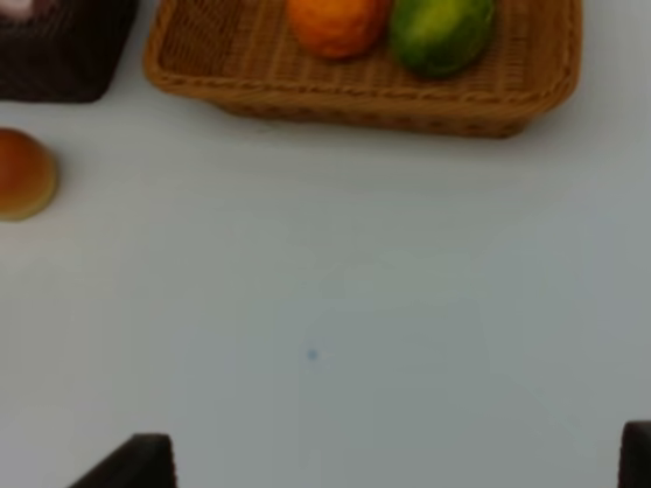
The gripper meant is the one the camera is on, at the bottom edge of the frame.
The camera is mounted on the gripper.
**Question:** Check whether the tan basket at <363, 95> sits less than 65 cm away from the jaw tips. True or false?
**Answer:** True

